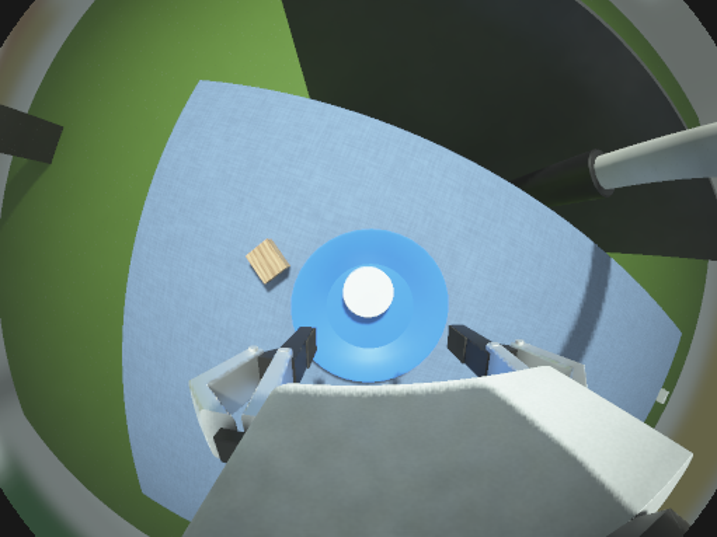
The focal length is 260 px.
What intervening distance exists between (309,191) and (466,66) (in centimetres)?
44.6

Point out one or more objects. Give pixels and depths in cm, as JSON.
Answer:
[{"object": "plate", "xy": [379, 335], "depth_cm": 32.3}, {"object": "cylinder", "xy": [368, 292], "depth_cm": 29.6}, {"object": "block", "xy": [267, 261], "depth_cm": 29.5}]

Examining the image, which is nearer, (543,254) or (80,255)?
(543,254)

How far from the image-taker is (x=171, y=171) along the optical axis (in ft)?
0.98

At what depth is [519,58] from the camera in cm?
30.6

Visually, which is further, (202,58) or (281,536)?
(202,58)

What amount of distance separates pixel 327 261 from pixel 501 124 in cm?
60.0

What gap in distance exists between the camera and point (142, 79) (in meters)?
0.92

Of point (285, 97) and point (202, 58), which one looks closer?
point (285, 97)

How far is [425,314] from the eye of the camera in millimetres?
315

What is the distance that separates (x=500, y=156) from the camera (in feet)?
2.30

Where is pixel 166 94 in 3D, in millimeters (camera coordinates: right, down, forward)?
(-1068, -964, 945)

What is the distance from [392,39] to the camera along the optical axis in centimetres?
40.3

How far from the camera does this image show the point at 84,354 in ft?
3.48

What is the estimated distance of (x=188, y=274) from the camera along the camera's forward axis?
1.030 ft

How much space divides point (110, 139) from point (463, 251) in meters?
1.94

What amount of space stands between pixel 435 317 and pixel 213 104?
1.424 feet

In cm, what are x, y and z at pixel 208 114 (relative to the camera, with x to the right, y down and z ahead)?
(-22.1, -22.7, 29.4)
